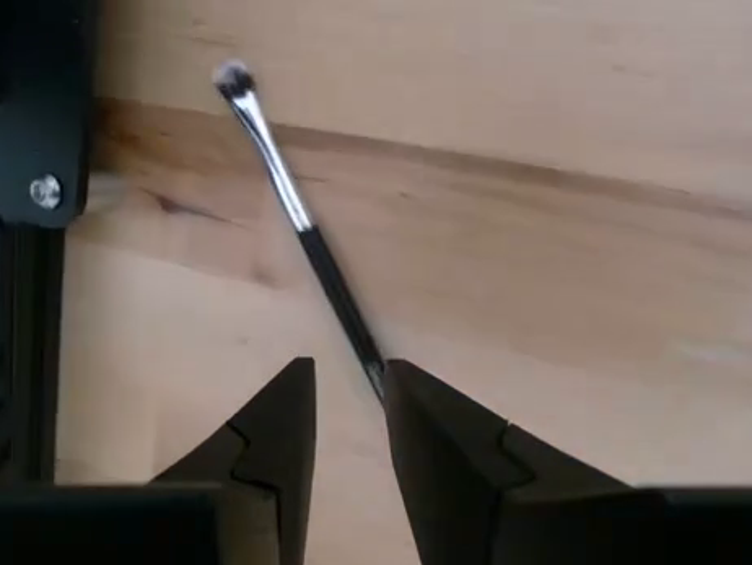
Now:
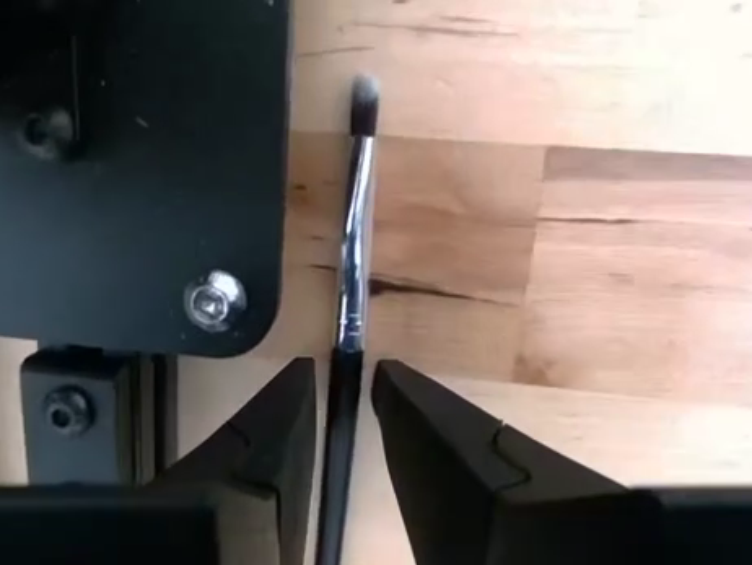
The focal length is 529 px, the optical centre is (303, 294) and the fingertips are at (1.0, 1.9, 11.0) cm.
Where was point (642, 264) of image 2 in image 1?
[330, 210]
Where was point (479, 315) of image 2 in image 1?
[233, 234]
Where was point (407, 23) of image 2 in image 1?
[202, 37]
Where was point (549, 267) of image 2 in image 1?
[275, 206]
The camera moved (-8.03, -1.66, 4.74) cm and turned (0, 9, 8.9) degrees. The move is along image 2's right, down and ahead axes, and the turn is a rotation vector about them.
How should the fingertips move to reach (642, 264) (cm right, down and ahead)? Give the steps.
Match in image 1: (330, 210)
Lens distortion: small
With the camera's turn undone = (330, 210) rotated by (0, -9, -8.9) degrees = (234, 213)
Shift in x = 234 - 642 = -408 px
Pixels from centre = 234 - 303 = -69 px
Depth = (focal length × move right - pixels from centre × move ahead) / shift = (529 × (-8.03) - (-69) × 4.74) / (-408) = (-4247.87 - (-327.06)) / (-408) = -3920.81 / (-408) = 9.6 cm
Right of the camera = (x - centre x) × depth / focal length = (642 - 303) × 9.6 / 529 = 6.2 cm
Down from the camera = (y - centre y) × depth / focal length = (264 - 294) × 9.6 / 529 = -0.5 cm
From the fingertips = (right, down, depth) - fingertips = (6.2, -0.5, 9.6) - (1.0, 1.9, 11.0) = (5.2, -2.4, -1.4) cm
Would the fingertips close on that exact spot? no
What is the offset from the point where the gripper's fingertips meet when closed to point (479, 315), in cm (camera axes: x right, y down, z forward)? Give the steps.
Match in image 1: (233, 234)
Lens distortion: small
With the camera's turn undone = (233, 234) rotated by (0, -9, -8.9) degrees = (137, 250)
Shift in x = 137 - 479 = -342 px
Pixels from centre = 137 - 303 = -166 px
Depth = (focal length × move right - pixels from centre × move ahead) / shift = (529 × (-8.03) - (-166) × 4.74) / (-342) = (-4247.87 - (-786.84)) / (-342) = -3461.03 / (-342) = 10.1 cm
Right of the camera = (x - centre x) × depth / focal length = (479 - 303) × 10.1 / 529 = 3.4 cm
Down from the camera = (y - centre y) × depth / focal length = (315 - 294) × 10.1 / 529 = 0.4 cm
From the fingertips = (right, down, depth) - fingertips = (3.4, 0.4, 10.1) - (1.0, 1.9, 11.0) = (2.4, -1.5, -0.9) cm
Would the fingertips close on that exact spot? maybe
